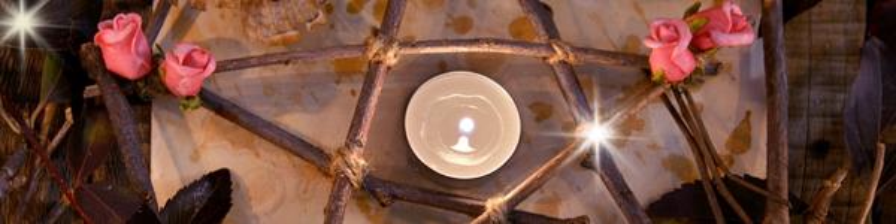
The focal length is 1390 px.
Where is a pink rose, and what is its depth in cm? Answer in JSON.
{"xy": [124, 45], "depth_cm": 44.3}
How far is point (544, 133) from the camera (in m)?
0.49
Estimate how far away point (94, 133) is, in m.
0.47
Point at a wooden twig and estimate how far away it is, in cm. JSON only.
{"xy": [444, 47], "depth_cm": 46.3}
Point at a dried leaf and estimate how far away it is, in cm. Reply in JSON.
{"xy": [865, 105], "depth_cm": 46.9}
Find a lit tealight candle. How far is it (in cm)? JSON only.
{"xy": [462, 124], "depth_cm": 48.0}
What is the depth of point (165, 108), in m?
0.48
